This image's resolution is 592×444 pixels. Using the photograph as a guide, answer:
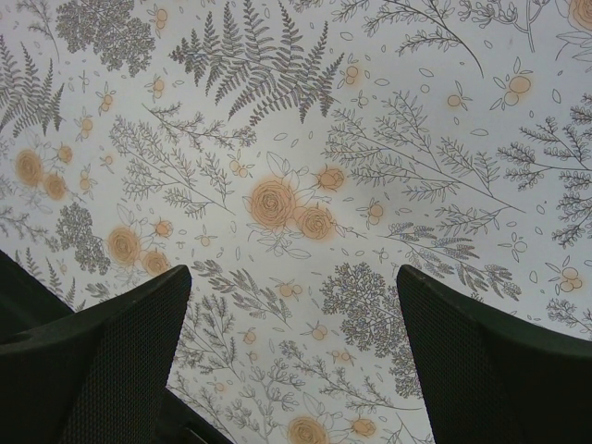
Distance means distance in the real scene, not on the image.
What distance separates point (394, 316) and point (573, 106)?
19.5cm

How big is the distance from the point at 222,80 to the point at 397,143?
0.520ft

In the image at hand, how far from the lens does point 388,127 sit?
27.8cm

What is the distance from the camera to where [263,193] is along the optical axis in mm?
317

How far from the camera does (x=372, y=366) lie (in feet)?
1.017

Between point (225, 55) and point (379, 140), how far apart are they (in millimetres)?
150

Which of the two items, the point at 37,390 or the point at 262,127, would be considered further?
the point at 262,127

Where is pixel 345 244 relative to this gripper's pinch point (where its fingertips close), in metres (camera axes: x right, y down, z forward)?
(0.042, -0.004, 0.152)

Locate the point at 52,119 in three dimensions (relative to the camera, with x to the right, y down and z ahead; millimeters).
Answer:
(-256, -112, 377)

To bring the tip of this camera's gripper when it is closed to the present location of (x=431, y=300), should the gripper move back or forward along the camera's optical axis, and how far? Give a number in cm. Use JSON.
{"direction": "back", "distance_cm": 3.7}

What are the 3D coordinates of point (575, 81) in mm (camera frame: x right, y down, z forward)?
(184, -95, 237)

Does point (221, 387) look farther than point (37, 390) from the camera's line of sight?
Yes

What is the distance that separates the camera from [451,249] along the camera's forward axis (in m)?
0.277

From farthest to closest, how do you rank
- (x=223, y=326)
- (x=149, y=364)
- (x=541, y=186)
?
1. (x=223, y=326)
2. (x=541, y=186)
3. (x=149, y=364)

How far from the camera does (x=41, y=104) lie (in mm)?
379

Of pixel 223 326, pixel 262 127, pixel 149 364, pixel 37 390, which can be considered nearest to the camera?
pixel 37 390

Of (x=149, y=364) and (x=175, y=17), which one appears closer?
(x=149, y=364)

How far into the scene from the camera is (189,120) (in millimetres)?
328

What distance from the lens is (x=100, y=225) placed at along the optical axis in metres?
0.378

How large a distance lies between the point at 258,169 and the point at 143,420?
23.6 centimetres

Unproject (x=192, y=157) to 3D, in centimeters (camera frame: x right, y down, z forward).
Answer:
(-9.5, -6.3, 33.2)

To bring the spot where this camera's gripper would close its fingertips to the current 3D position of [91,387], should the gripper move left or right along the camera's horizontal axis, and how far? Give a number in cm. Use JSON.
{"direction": "left", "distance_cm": 4.3}

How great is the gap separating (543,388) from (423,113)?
0.241 meters

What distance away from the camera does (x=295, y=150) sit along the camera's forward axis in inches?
11.91

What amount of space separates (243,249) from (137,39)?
0.217 m

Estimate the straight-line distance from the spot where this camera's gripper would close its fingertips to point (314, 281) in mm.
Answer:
169

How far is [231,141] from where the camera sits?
31.9cm
